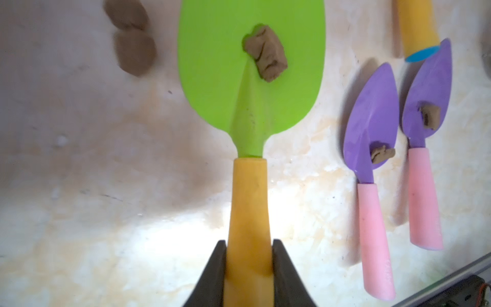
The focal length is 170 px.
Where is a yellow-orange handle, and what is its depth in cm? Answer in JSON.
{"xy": [249, 285], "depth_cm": 6.5}
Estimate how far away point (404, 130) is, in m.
0.199
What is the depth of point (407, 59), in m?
0.177
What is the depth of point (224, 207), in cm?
15.2
